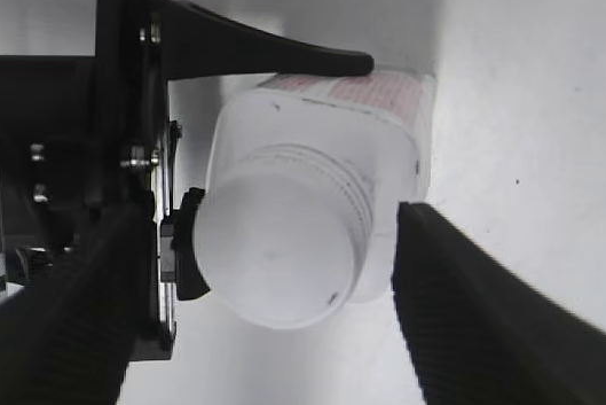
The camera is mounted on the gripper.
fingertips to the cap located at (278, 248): 3 millimeters.
